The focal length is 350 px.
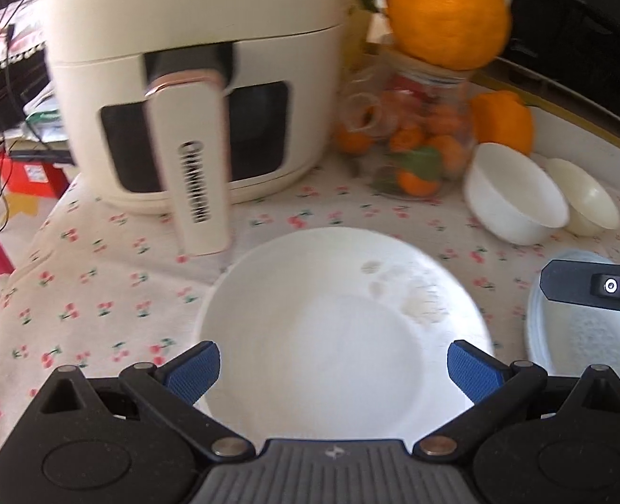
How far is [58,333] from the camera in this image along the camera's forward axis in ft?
0.642

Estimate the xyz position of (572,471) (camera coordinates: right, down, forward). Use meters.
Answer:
(0.046, 0.039, 0.040)

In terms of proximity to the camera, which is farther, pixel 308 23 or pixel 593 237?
pixel 593 237

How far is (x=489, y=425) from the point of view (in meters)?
0.062

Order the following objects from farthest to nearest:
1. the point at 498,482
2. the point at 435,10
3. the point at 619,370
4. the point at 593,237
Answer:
the point at 593,237 → the point at 619,370 → the point at 435,10 → the point at 498,482

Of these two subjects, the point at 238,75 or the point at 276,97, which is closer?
the point at 238,75

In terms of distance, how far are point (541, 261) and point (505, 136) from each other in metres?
0.135

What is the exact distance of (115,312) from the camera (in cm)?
21.2

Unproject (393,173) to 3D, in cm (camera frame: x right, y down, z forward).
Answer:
(7.2, -6.9, 29.6)

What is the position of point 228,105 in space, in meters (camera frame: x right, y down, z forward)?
(-0.052, -0.091, 0.203)

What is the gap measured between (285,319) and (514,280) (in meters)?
0.195

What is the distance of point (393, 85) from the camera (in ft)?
0.837

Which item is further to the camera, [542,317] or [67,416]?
[542,317]

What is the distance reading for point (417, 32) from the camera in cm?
19.5

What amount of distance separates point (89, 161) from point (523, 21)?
442 millimetres

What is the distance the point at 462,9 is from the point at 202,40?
0.159 meters

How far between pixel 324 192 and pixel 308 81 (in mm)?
106

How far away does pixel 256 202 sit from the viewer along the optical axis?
11.23 inches

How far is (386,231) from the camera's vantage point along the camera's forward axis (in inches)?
10.92

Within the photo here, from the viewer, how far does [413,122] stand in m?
0.266

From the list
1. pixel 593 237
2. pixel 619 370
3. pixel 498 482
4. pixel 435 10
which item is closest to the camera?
pixel 498 482

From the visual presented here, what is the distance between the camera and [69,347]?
0.191m

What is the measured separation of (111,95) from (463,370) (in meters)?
0.231
